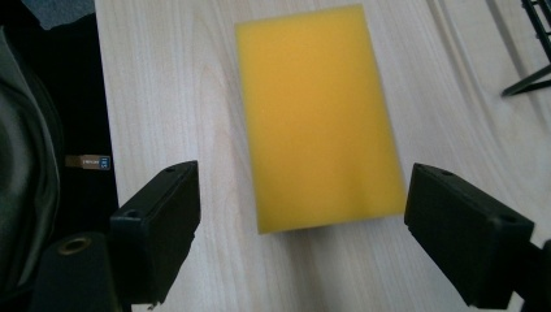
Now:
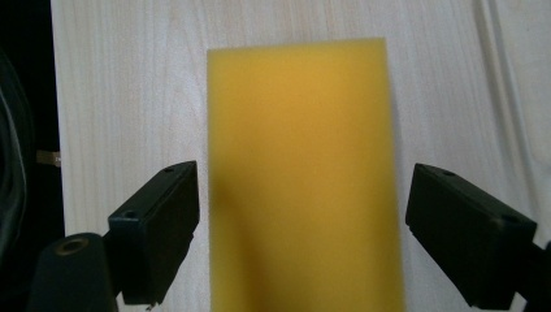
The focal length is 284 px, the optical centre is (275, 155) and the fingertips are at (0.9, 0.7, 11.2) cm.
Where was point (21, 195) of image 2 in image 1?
[55, 193]
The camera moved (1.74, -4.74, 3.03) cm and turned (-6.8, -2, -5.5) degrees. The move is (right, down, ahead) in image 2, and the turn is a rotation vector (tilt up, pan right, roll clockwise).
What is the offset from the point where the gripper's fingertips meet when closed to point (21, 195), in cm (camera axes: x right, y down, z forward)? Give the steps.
Match in image 1: (55, 193)
Lens distortion: small
Corrected for the turn = (55, 193) rotated by (6.8, 2, 5.5) degrees = (70, 138)
Parallax in y = 138 - 195 = -57 px
Pixels from centre = 138 - 155 = -17 px
Depth = (focal length × move down - pixels from centre × move ahead) / parallax = (284 × (-4.74) - (-17) × 3.03) / (-57) = (-1346.16 - (-51.51)) / (-57) = -1294.65 / (-57) = 22.7 cm
Right of the camera ≈ -20.5 cm
Down from the camera ≈ 3.2 cm
Offset = (right, down, depth) - fingertips = (-20.5, 3.2, 22.7) - (0.9, 0.7, 11.2) = (-21.4, 2.5, 11.5) cm
Between the fingers? no
